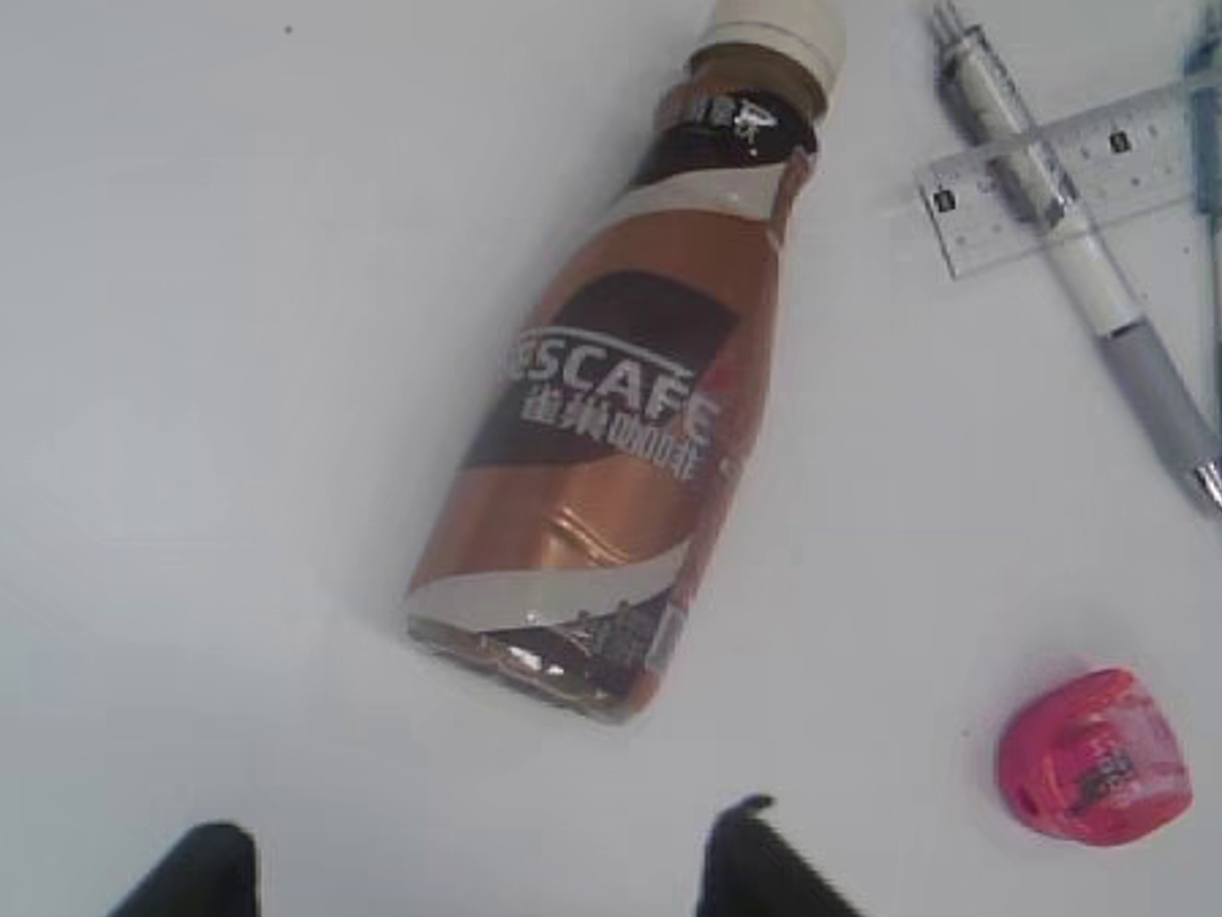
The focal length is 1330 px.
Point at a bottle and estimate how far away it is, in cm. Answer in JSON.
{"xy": [572, 540], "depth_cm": 26.3}
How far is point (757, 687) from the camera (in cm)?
32.6
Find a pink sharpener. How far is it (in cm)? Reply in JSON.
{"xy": [1092, 765], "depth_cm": 31.9}
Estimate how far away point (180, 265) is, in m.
0.313
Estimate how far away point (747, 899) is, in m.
0.102
